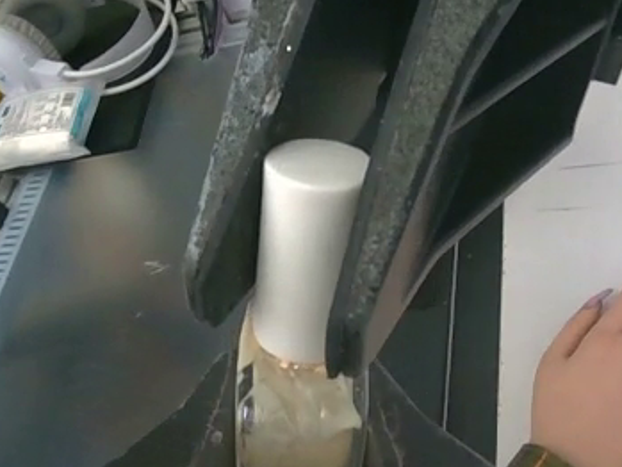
Query: Is a gripper opening of 2.5 centimetres wide enough to fit around the white cap at (314,175)? True or false?
Result: True.
Query: If the bottle at (298,416) marks the destination, how far should the white cap at (314,175) travel left/right, up/down and forward/back as the camera sees it?
Result: Left by 0.2 centimetres, then down by 3.5 centimetres, then forward by 1.2 centimetres.
